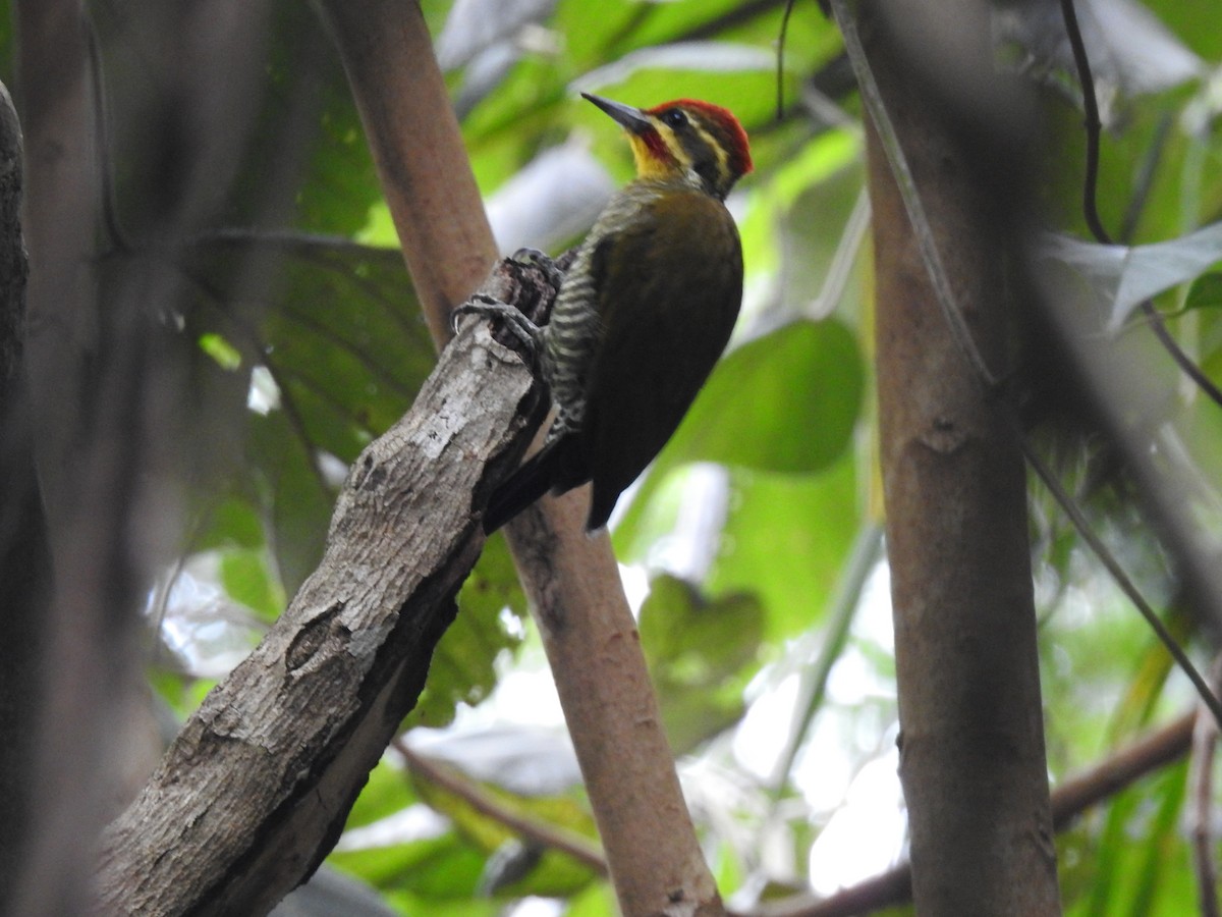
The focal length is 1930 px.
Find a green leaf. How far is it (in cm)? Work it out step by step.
Pixel: (778, 402)
Opposite edges: (668, 461), (859, 356)
Size in the image = √((859 - 668)² + (461 - 356)²) = 218 px
Physical size ≈ 10.7 cm
Depth = focal length × physical size / size in the image = 1930 × 10.7 / 218 = 94.7 cm
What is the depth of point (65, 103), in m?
0.568
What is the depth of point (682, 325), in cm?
77.0
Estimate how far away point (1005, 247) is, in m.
0.436
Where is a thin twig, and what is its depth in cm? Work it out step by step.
Pixel: (503, 809)
Opposite edges: (391, 744), (606, 868)
Size in the image = √((606 - 391)² + (868 - 744)²) = 248 px
Physical size ≈ 11.5 cm
Depth = focal length × physical size / size in the image = 1930 × 11.5 / 248 = 89.5 cm
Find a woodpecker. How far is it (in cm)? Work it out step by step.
Pixel: (636, 310)
Opposite edges: (494, 530), (710, 104)
Size in the image = √((710 - 494)² + (530 - 104)²) = 478 px
Physical size ≈ 19.1 cm
Depth = focal length × physical size / size in the image = 1930 × 19.1 / 478 = 77.1 cm
